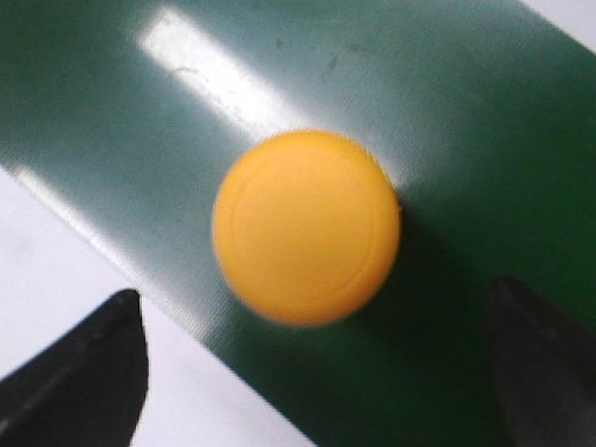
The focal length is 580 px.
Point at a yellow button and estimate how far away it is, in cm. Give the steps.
Pixel: (305, 227)
Edge pixels: (307, 130), (307, 325)
Apparent size = 325 − 130 = 195 px
True size ≈ 3.9 cm
Distance = focal length × true size ÷ apparent size = 580 × 3.9 ÷ 195 = 11.6 cm
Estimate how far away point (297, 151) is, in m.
0.116
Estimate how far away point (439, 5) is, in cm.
18.8
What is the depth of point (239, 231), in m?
0.115
